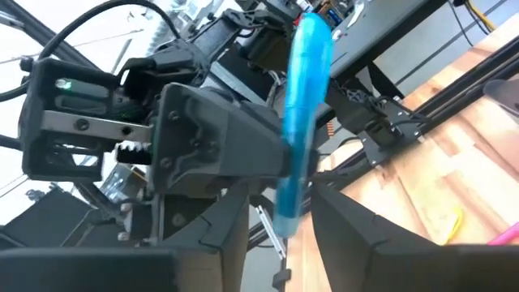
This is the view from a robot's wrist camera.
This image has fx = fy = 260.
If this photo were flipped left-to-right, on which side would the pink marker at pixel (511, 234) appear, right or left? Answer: left
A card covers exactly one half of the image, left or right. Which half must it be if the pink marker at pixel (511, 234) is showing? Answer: left
